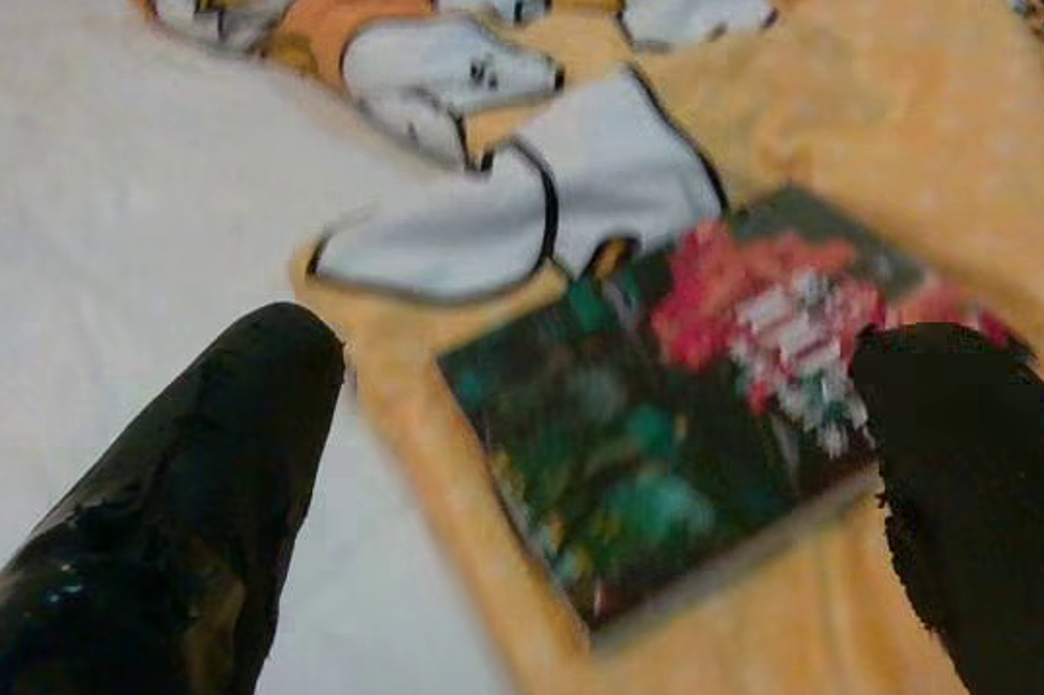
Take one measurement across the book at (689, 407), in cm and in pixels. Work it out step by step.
True size: about 19.2 cm
Edge pixels: (504, 510), (933, 274)
Size in the image = sqrt((933 - 504)^2 + (510 - 274)^2) = 490 px
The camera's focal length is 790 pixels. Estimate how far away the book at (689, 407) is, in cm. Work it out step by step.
Distance from the camera = focal length * true size / size in the image = 790 * 19.2 / 490 = 31.0 cm
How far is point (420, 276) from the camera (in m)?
0.35
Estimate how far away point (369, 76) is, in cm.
47.6
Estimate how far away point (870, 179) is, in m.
0.35
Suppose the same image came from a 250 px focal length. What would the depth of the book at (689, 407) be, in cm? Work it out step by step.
Distance from the camera = focal length * true size / size in the image = 250 * 19.2 / 490 = 9.8 cm
